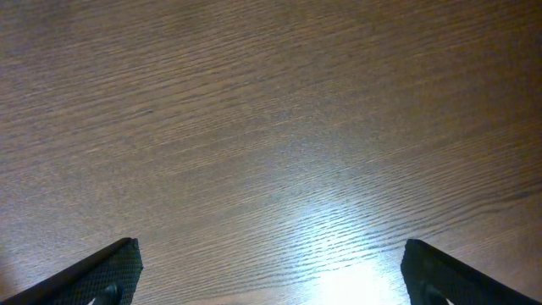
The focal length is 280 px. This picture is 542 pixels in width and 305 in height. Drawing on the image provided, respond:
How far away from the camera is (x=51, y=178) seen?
198mm

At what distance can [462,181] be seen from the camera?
0.25 meters

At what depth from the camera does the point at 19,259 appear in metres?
0.21

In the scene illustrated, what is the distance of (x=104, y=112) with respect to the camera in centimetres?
19.4

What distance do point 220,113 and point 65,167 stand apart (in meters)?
0.12

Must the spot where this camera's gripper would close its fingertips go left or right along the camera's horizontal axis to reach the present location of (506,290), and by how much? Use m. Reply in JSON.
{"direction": "right", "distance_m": 0.053}

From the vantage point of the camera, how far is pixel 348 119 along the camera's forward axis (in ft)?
0.73

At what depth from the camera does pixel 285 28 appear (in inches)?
7.82

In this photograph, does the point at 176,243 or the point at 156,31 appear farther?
the point at 176,243

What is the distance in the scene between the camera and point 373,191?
0.24 meters

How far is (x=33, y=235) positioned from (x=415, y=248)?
0.26 meters

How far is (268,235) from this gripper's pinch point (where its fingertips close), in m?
0.15

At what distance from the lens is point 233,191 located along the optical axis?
222mm

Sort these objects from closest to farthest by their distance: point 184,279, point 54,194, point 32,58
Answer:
point 32,58
point 54,194
point 184,279

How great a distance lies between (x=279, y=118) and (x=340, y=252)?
0.14 metres

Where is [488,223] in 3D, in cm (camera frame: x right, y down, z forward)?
(21.7, 7.1, 26.9)

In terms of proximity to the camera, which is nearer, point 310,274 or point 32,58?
point 32,58

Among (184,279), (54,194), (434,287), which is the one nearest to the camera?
(434,287)

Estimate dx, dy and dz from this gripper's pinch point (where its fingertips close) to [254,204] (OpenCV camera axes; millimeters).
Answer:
(-11, 9, 132)

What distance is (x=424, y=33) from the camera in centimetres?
21.4

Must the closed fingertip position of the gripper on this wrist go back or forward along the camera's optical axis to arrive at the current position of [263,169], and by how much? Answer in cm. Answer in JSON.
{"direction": "forward", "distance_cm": 12.6}

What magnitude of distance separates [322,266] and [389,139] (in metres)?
0.13

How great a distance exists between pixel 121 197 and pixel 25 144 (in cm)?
7.3

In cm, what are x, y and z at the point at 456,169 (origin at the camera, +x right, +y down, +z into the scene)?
(17.2, 1.7, 24.8)

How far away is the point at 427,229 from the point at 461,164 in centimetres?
6.8

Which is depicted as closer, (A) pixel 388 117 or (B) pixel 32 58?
(B) pixel 32 58

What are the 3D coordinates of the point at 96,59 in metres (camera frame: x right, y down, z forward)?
(-0.117, -0.062, 0.185)
